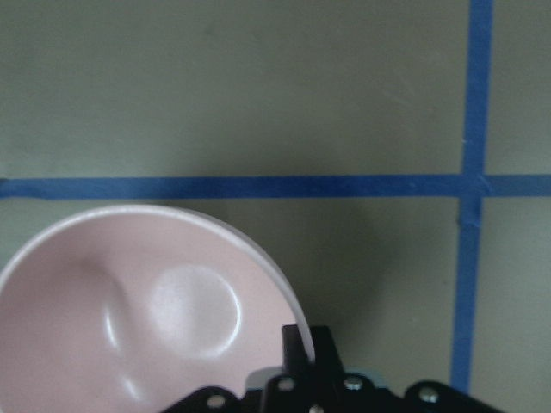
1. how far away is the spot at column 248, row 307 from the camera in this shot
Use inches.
7.5 inches
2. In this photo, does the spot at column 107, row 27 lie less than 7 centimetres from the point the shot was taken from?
no
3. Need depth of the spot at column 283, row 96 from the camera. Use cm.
17.7 centimetres
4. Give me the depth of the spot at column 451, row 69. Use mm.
171 millimetres
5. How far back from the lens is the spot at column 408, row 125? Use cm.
17.6 centimetres
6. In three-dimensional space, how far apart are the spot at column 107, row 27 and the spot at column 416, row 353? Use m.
0.207 metres
